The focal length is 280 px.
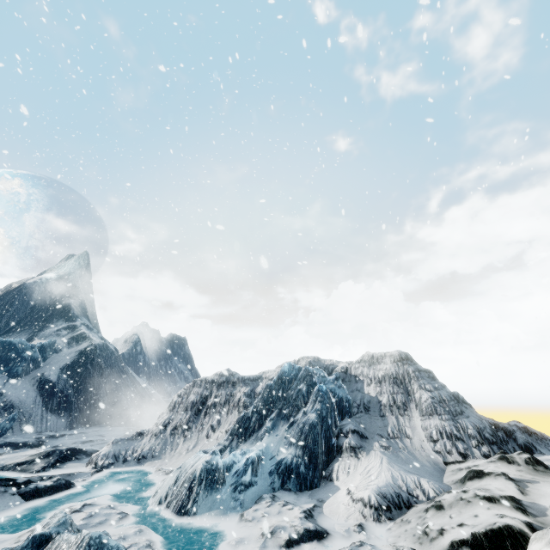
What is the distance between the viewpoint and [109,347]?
40.3m

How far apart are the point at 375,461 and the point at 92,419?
33.3 m

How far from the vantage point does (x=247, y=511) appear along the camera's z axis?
8727mm

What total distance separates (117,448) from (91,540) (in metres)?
13.6

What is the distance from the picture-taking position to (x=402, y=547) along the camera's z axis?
6.21 m

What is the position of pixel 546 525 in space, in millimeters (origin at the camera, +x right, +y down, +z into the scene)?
(5950, 5498, 6035)

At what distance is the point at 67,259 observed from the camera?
2515 inches

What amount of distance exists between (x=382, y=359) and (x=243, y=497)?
10835 mm

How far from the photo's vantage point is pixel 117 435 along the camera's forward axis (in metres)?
25.3

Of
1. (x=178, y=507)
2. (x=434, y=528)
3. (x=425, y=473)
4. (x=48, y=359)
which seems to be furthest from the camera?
(x=48, y=359)

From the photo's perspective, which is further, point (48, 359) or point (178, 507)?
point (48, 359)

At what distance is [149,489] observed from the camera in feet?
37.3

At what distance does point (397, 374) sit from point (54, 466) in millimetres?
19522

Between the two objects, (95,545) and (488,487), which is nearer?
(95,545)

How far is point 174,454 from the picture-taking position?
52.3 ft

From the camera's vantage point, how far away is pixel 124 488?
40.6 ft

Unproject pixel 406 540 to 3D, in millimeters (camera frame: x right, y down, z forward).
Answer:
(3230, 6513, 6734)

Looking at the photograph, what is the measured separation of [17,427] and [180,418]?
65.7 feet

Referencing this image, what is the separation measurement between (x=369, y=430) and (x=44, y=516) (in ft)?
42.4

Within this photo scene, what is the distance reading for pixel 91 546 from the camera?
5.11m

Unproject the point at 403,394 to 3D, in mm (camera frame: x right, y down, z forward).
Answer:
(6636, 6147, 14203)

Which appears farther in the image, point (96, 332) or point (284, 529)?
point (96, 332)

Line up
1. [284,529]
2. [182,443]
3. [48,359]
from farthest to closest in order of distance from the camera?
[48,359] → [182,443] → [284,529]
